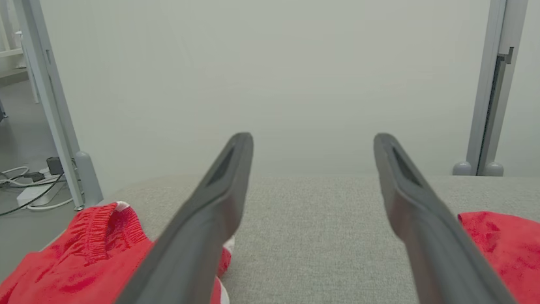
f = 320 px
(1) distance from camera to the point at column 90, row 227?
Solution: 354 millimeters
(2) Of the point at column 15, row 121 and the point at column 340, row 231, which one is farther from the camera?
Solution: the point at column 15, row 121
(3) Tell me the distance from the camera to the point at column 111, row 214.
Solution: 386 millimeters
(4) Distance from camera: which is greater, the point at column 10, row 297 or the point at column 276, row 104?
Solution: the point at column 276, row 104
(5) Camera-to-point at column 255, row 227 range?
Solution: 367 millimeters
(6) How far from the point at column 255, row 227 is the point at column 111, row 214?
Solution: 158 millimeters
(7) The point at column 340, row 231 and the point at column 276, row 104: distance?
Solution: 437 millimeters
